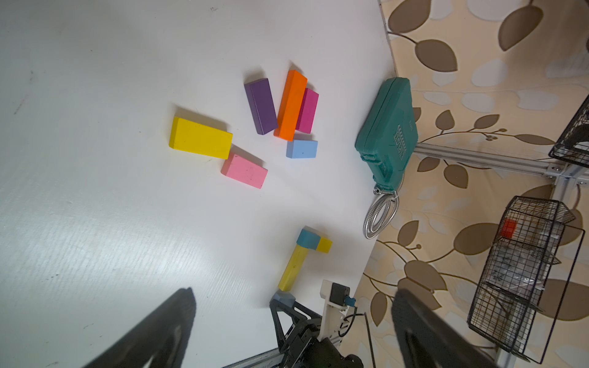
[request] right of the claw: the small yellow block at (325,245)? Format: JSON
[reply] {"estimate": true}
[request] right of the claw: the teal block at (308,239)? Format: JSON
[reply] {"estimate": true}
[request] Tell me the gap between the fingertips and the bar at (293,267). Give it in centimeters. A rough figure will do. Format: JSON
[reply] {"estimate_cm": 33}
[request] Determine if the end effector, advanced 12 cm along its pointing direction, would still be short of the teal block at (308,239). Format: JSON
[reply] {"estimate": true}
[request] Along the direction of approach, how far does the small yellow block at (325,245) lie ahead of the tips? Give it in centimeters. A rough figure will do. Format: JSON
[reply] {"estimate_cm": 30}
